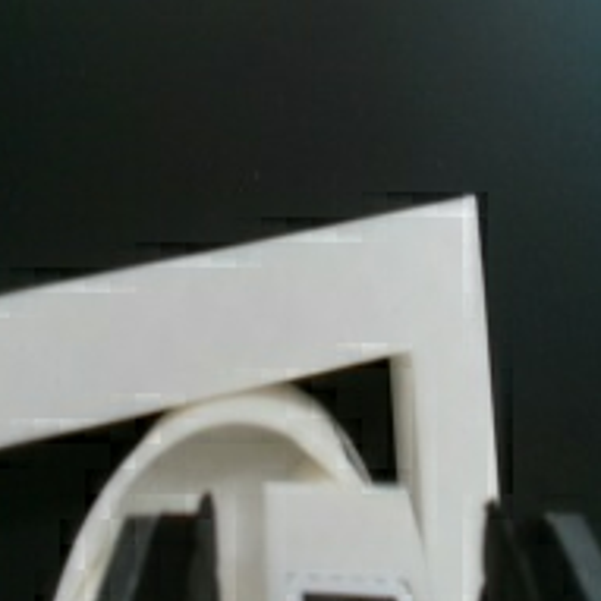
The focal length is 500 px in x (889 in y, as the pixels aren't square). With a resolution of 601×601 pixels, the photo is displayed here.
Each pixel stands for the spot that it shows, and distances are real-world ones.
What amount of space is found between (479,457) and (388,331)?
0.101ft

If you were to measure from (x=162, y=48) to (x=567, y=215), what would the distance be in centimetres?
13.3

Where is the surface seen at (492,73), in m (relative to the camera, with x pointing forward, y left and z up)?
(0.159, -0.062, 0.041)

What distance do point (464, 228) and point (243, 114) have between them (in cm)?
7.0

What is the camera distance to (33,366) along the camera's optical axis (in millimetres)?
125

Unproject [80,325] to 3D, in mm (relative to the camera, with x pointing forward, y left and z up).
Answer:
(125, 54, -3)

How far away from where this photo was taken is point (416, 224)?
130 mm

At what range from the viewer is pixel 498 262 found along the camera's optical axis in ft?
0.525

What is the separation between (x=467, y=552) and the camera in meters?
0.131

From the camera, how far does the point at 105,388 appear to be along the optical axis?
0.126m

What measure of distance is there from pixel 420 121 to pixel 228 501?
3.53 inches

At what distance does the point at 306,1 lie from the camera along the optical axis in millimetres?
156

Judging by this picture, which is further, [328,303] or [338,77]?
[338,77]

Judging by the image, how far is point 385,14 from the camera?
157 millimetres

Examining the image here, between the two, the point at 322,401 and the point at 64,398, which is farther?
the point at 322,401

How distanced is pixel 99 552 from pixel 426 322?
0.090 m

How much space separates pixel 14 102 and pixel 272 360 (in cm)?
9.3

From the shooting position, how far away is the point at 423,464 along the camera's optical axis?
0.429ft

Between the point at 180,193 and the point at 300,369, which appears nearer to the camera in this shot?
the point at 300,369

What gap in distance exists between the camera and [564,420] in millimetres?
162

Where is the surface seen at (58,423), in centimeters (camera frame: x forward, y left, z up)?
(12.6, 6.0, -1.7)
